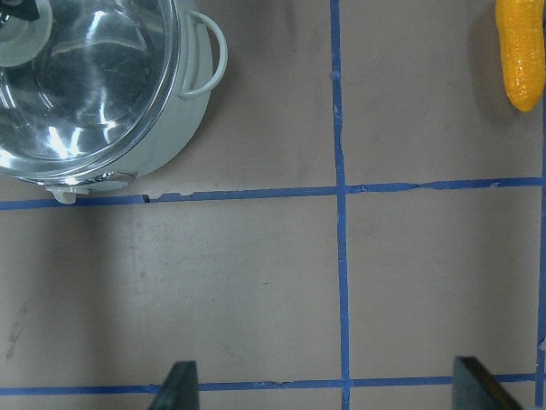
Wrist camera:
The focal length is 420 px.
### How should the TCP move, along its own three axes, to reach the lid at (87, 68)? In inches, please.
You'd move 8.6 in to the left, 7.2 in up and 10.9 in forward.

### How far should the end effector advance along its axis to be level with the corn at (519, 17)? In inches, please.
About 11.4 in, forward only.

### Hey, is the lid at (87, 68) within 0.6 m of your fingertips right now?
yes

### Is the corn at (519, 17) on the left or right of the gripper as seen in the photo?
From what I can see, right.

